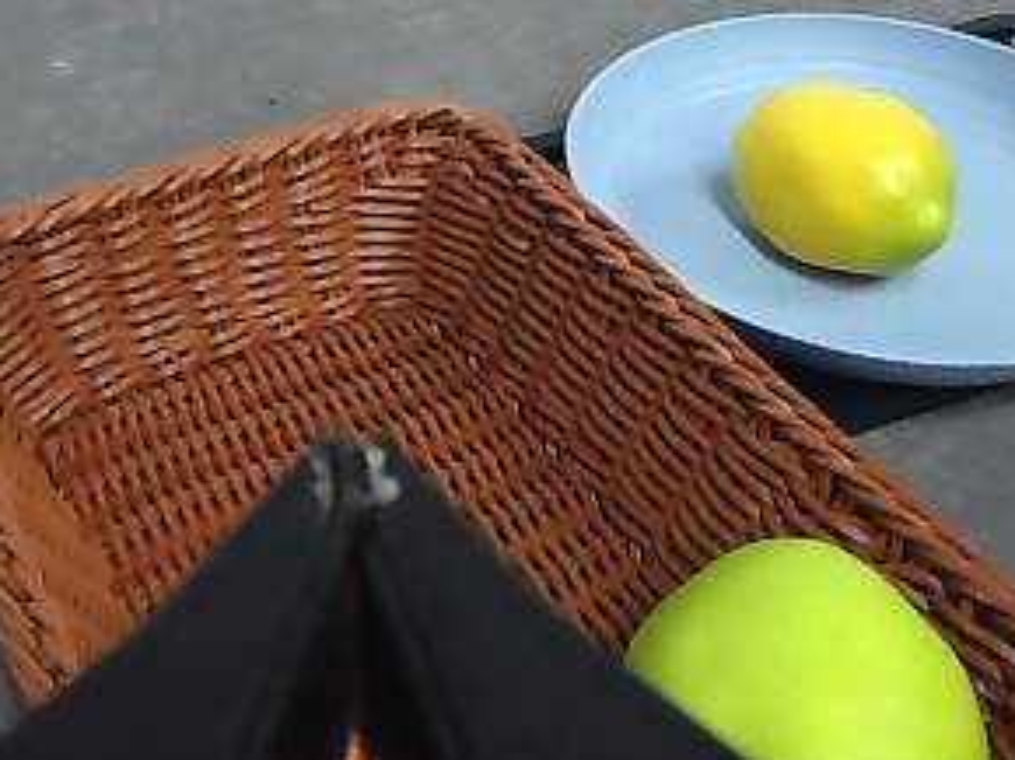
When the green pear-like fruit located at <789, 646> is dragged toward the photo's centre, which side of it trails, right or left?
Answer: right
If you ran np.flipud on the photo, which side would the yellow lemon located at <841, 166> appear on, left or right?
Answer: right
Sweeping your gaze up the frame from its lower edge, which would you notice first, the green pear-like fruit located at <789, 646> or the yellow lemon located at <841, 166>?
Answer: the green pear-like fruit
